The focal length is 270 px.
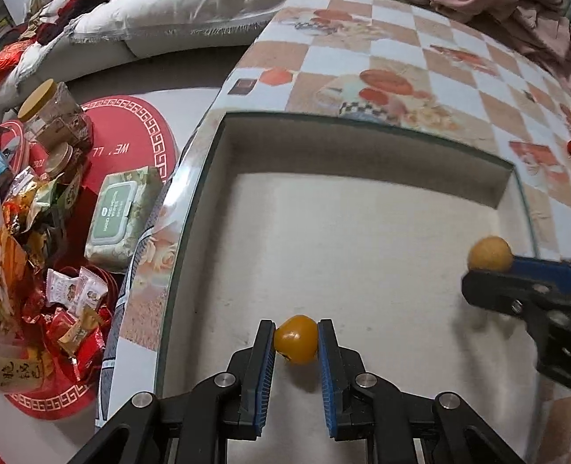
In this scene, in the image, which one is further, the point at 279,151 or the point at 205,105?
the point at 205,105

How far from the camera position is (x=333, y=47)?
0.247 metres

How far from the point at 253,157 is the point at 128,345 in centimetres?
14.9

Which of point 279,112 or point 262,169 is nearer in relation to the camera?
point 279,112

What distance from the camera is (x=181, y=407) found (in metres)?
0.066

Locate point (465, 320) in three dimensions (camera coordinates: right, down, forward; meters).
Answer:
(0.110, 0.052, 0.134)

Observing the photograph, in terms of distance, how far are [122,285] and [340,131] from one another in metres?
0.179

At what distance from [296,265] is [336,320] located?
0.038m

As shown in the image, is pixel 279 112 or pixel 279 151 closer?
pixel 279 112

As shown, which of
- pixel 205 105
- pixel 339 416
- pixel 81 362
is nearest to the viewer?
pixel 339 416

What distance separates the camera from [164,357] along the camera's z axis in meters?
0.106

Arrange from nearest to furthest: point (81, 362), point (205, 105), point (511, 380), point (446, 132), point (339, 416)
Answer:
point (339, 416) < point (511, 380) < point (446, 132) < point (81, 362) < point (205, 105)

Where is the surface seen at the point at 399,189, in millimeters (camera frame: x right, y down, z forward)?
(76, -30, 171)

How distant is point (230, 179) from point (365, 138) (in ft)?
0.301

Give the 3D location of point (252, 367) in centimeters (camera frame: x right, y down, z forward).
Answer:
(-1.1, 4.5, 8.3)

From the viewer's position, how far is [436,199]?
0.167 metres

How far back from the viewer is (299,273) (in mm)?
150

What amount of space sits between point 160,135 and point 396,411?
1.776 feet

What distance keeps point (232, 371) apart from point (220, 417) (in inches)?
0.87

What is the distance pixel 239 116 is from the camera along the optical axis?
0.518 ft

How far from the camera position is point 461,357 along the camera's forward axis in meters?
0.125

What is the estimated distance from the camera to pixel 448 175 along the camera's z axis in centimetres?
17.0

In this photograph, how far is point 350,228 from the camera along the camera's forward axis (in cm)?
16.0
